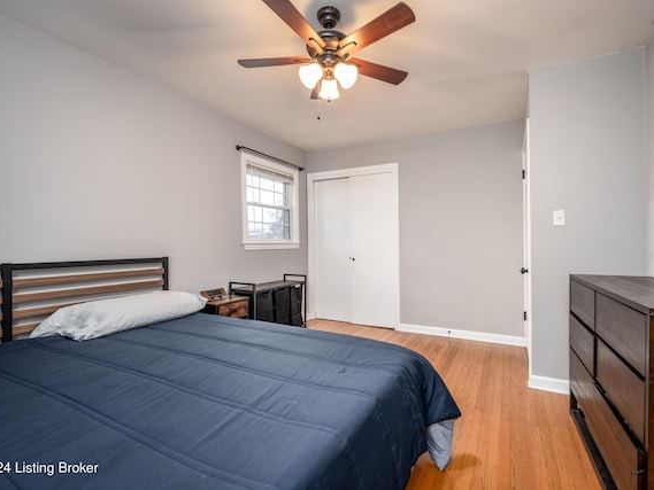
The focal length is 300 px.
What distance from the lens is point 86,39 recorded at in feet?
6.82

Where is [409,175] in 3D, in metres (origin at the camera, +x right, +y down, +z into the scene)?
(1.09, -0.92, 3.89)

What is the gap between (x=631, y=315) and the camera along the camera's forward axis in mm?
1131

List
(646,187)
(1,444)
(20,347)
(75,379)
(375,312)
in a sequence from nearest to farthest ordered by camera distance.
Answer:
(1,444) → (75,379) → (20,347) → (646,187) → (375,312)

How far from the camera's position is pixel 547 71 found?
2.29m

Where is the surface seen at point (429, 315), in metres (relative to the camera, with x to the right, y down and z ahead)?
(1.31, 0.89, 3.78)

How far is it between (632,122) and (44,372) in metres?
3.76

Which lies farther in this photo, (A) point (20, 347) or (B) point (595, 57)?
(B) point (595, 57)

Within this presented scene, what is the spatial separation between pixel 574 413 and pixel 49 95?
409cm

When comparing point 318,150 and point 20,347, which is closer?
point 20,347

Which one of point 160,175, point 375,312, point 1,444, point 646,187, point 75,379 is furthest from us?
point 375,312

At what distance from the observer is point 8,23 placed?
1883 mm

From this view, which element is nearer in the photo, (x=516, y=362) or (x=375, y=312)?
(x=516, y=362)

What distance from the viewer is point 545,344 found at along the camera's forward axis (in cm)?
231

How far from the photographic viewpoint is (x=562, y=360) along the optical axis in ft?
7.43

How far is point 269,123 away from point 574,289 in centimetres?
326

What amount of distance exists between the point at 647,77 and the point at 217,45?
2978mm

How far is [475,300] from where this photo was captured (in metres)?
3.51

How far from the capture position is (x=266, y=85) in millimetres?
2609

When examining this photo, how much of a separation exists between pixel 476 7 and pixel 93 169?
9.04 feet

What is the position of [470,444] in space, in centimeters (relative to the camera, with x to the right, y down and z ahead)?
(85, 117, 173)

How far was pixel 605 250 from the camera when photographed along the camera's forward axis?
211 centimetres

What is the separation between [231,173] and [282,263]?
1352mm
